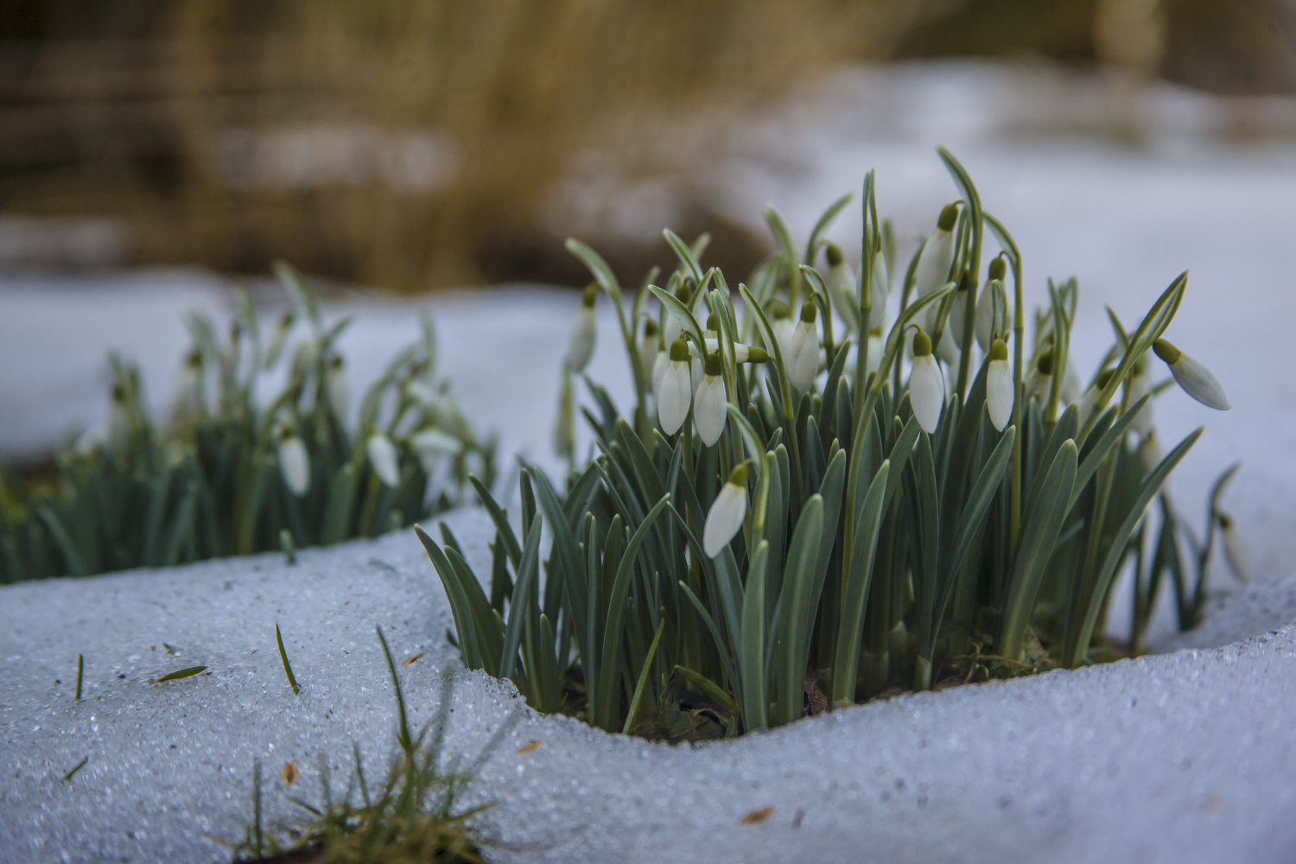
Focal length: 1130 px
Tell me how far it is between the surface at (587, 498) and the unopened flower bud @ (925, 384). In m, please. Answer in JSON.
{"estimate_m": 0.085}
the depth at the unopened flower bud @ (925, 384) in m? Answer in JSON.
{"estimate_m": 0.235}
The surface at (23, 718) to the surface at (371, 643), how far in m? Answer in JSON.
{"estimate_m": 0.082}
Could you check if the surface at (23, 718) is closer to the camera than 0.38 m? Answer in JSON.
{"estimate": true}
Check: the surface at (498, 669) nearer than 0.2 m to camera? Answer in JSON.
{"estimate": false}
